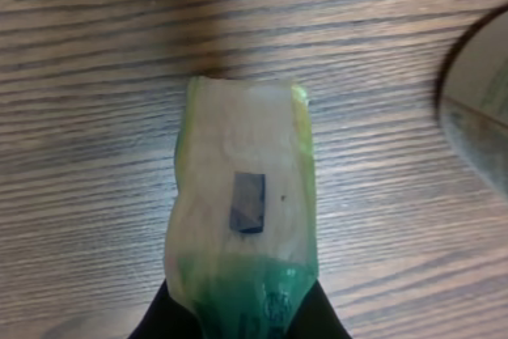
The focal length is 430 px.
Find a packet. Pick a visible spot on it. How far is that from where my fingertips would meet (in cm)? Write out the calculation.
Where the fingertips would meet: pixel (224, 268), depth ~ 9.5 cm
Packet: pixel (241, 195), depth ~ 7.4 cm
Ahead = object depth - fingertip depth = 7.4 - 9.5 = -2.1 cm
Right of the fingertips ~ 0.3 cm
Down from the fingertips ~ -2.0 cm
Distance = sqrt(ahead**2 + right**2 + down**2) = sqrt((-2.1)**2 + 0.3**2 + (-2.0)**2) = 2.9 cm
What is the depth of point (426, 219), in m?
0.18
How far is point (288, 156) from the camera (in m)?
0.08
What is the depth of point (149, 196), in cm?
16.9
